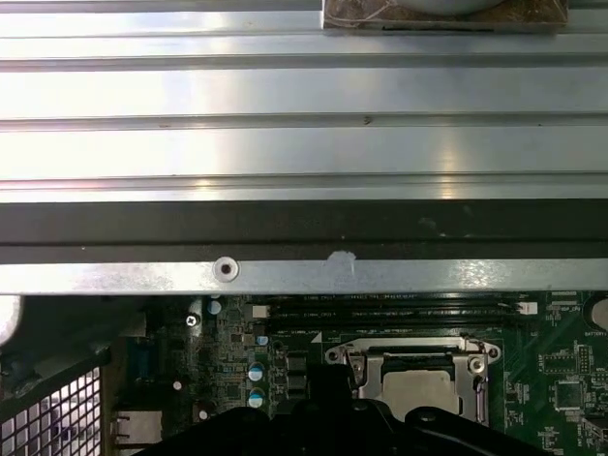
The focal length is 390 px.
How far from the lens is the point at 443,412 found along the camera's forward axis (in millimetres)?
107

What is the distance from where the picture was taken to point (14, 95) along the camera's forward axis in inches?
9.83

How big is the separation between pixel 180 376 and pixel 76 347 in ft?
0.32

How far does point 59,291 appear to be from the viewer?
2.99 inches

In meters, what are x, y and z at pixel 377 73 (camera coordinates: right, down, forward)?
(0.048, -0.103, 0.255)

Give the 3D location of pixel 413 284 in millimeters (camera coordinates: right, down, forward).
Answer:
(22, 11, 76)

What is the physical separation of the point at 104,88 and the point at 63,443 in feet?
0.68

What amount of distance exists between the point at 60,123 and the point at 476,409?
312 mm

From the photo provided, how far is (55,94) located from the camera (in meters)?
0.25

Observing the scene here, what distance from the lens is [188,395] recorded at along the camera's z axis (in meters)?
0.22

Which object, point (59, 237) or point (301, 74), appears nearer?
point (59, 237)

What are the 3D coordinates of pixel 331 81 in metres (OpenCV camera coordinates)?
(0.018, -0.097, 0.255)

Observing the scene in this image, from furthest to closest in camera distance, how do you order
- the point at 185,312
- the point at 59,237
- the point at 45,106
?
the point at 45,106, the point at 185,312, the point at 59,237

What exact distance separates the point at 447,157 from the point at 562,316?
119mm

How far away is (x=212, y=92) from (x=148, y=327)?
153mm

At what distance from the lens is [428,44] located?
0.26 metres

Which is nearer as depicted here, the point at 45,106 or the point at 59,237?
the point at 59,237

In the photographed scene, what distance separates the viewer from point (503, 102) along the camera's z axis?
0.839 ft

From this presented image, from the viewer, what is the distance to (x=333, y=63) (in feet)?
0.84

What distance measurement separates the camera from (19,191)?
0.819 feet

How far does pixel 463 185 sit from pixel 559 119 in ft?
0.26

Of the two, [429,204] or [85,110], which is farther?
[85,110]

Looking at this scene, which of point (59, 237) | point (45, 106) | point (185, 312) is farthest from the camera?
point (45, 106)
